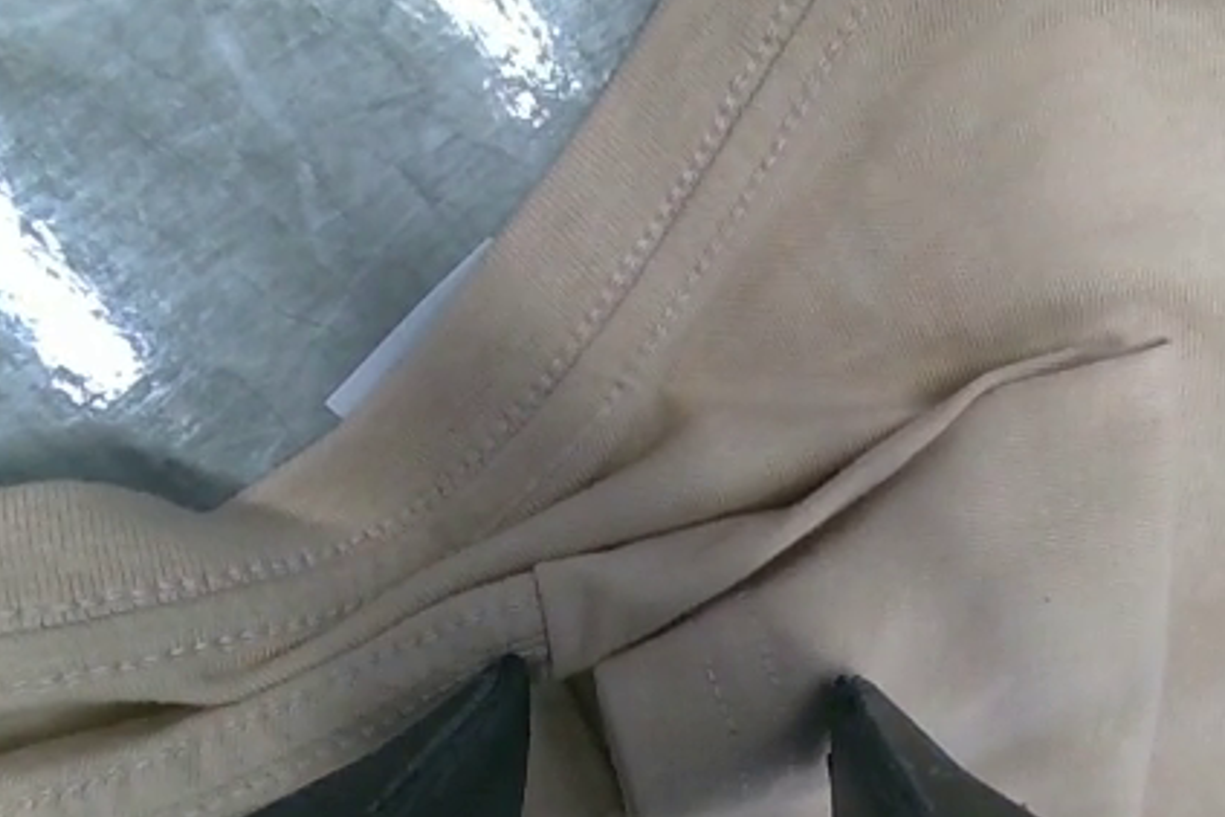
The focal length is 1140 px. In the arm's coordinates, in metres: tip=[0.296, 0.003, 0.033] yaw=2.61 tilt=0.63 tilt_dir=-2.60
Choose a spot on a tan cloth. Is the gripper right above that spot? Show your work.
Tan cloth: at (1078, 296)
Going straight down, the gripper lands at: (660, 671)
Gap right in the image ≈ 0.069 m
Gap up in the image ≈ 0.048 m
Image right, in the arm's axes = (cos(yaw), sin(yaw)) = (cos(2.61), sin(2.61)) = (-0.862, 0.507)
Image up, in the arm's axes = (-sin(yaw), cos(yaw)) = (-0.507, -0.862)
Move = gap right * image right + gap up * image up = 0.069 * (-0.862, 0.507) + 0.048 * (-0.507, -0.862) = (-0.084, -0.006) m
New position = tip + move = (0.296, 0.003) + (-0.084, -0.006) = (0.212, -0.003) m
Length of the move = sqrt((-0.084)^2 + (-0.006)^2) = 0.084 m
Lined up (within 0.02 m)? 0.084 >= 0.02, so no
